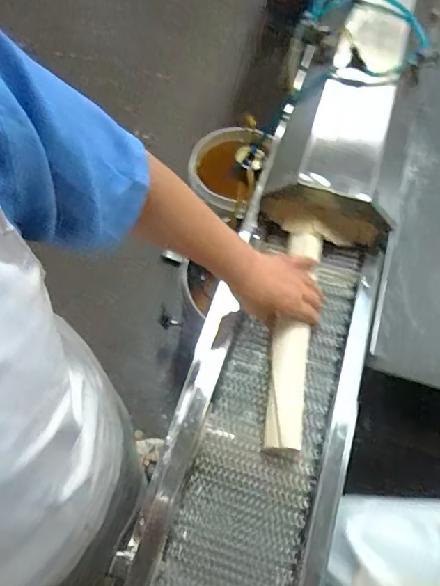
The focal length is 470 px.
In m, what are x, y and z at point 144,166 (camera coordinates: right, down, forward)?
(-0.066, -0.111, 0.412)

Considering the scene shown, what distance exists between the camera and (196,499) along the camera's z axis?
576 millimetres

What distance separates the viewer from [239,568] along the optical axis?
1.782ft

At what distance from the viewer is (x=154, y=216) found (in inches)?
20.12

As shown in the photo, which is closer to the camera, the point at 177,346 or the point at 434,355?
the point at 434,355

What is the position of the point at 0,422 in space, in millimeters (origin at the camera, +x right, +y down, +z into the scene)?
(-125, 74, 269)

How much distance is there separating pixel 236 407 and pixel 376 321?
9.39 inches

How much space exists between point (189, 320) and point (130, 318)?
177mm

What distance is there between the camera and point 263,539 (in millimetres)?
556

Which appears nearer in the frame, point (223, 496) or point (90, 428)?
point (90, 428)

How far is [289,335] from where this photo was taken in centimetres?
64.6

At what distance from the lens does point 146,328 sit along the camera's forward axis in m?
1.37

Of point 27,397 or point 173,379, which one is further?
point 173,379

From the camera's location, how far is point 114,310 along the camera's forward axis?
4.515 ft

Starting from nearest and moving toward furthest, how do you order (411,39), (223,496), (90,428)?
1. (90,428)
2. (223,496)
3. (411,39)

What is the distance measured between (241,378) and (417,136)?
0.68 metres

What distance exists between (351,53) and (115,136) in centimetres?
58.3

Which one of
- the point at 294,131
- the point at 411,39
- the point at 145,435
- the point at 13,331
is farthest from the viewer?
the point at 145,435

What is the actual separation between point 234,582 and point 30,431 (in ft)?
1.20

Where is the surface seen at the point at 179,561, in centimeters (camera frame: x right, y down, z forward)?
(-4.7, 31.1, 54.6)

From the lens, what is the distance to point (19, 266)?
0.964ft

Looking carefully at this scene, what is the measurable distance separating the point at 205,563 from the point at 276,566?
0.08 metres

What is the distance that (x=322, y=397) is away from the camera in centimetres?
63.6
